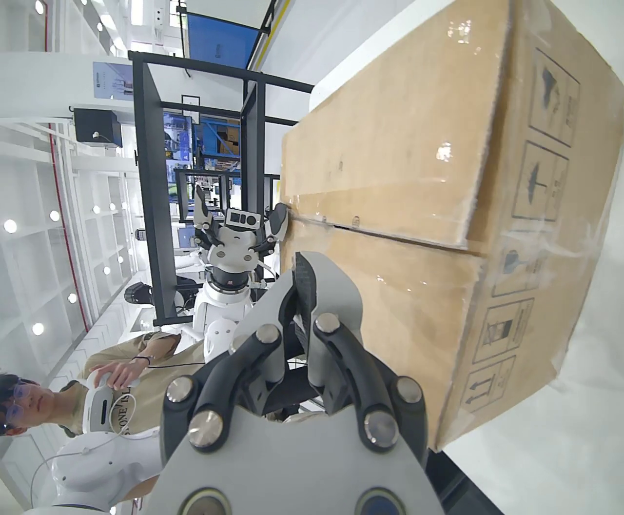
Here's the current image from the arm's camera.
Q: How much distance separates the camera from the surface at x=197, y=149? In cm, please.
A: 256 cm
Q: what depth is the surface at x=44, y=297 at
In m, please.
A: 3.37 m
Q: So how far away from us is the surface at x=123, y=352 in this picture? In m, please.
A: 0.80 m
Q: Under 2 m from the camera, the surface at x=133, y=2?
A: no
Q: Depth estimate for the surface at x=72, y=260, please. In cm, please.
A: 387 cm
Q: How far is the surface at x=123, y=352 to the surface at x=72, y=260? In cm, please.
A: 454 cm
